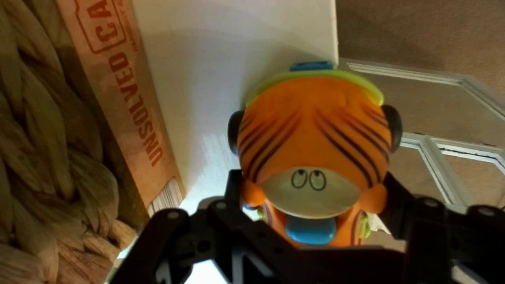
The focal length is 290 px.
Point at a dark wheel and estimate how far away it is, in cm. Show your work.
Pixel: (235, 118)
Endpoints: (231, 150), (237, 111)
Apparent span = sqrt((237 - 231)**2 + (150 - 111)**2) = 39 px
True span ~ 2.4 cm
Distance from the camera = focal length * true span / apparent span = 290 * 2.4 / 39 = 17.8 cm
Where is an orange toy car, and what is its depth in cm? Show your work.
Pixel: (314, 133)
Endpoints: (245, 108), (386, 197)
Apparent span = sqrt((386 - 245)**2 + (197 - 108)**2) = 167 px
True span ~ 8.2 cm
Distance from the camera = focal length * true span / apparent span = 290 * 8.2 / 167 = 14.2 cm
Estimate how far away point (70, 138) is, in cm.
11.9
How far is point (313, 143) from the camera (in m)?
0.133
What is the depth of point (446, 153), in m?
0.532
